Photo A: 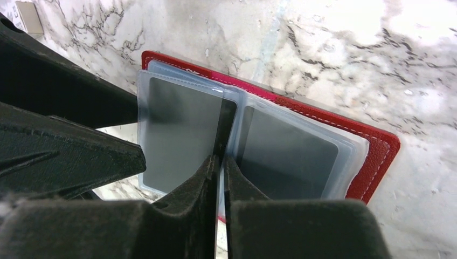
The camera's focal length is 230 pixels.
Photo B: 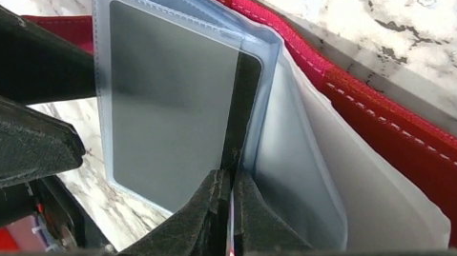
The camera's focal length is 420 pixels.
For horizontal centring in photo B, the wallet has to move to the left.
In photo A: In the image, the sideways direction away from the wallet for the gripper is left.
